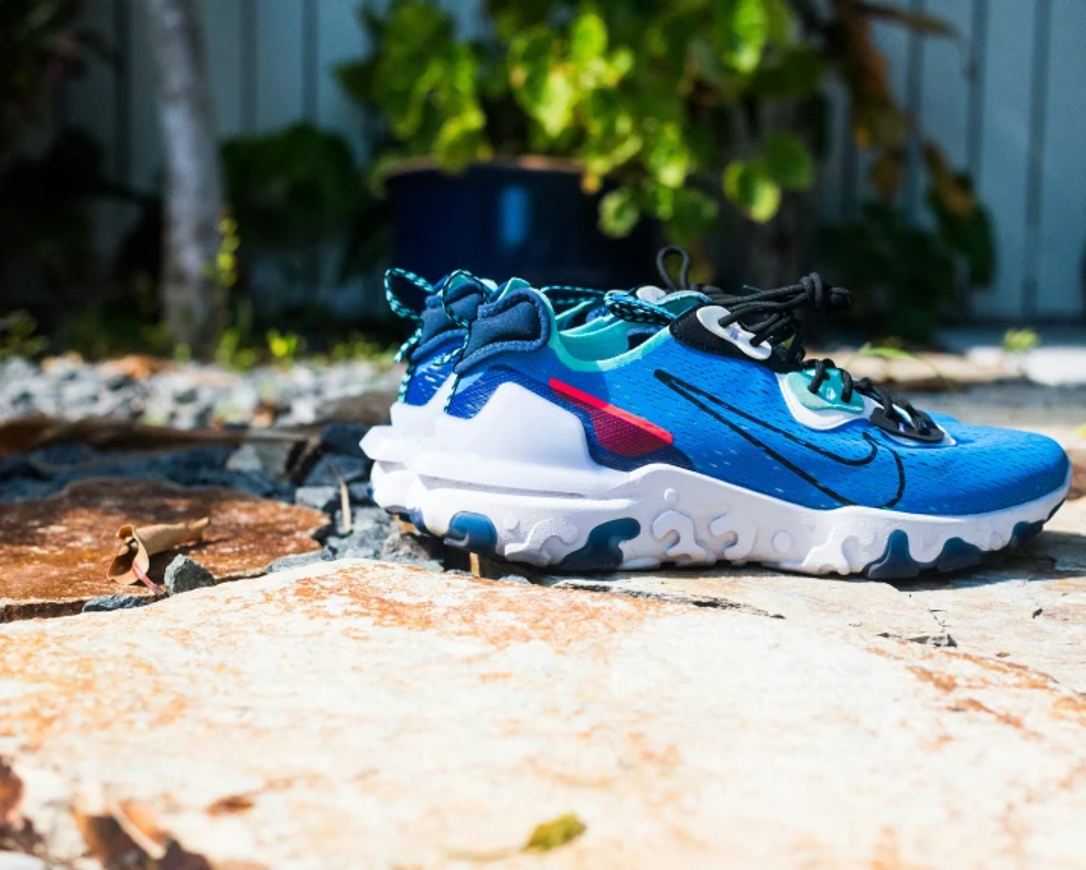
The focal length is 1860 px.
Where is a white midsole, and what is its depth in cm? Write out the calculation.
Pixel: (662, 499)
Edges: (364, 444), (1045, 517)
Size in the image = sqrt((1045 - 364)^2 + (517 - 444)^2) = 685 px
True size: about 29.4 cm
Distance = focal length * true size / size in the image = 1860 * 29.4 / 685 = 79.8 cm
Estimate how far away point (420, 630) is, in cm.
69.9
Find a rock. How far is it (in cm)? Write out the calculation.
Pixel: (116, 603)
Edges: (84, 606), (152, 598)
Size in the image = sqrt((152 - 84)^2 + (606 - 598)^2) = 68 px
True size: about 2.8 cm
Distance = focal length * true size / size in the image = 1860 * 2.8 / 68 = 76.6 cm
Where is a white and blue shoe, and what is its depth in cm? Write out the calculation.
Pixel: (698, 446)
Edges: (394, 409), (1063, 488)
Size in the image = sqrt((1063 - 394)^2 + (488 - 409)^2) = 674 px
True size: about 29.1 cm
Distance = focal length * true size / size in the image = 1860 * 29.1 / 674 = 80.3 cm
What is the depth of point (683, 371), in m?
0.81
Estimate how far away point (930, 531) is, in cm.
80.2
